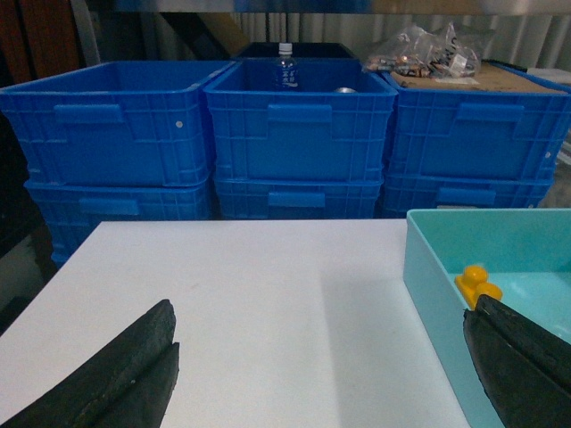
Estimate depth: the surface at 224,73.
Somewhere near 72.6 cm.
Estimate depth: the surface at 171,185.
Somewhere near 61.1 cm.
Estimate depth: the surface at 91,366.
Somewhere near 7.6 cm.
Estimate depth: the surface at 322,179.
Somewhere near 65.0 cm.
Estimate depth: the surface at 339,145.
Somewhere near 61.5 cm.
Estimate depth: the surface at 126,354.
Somewhere near 7.9 cm.
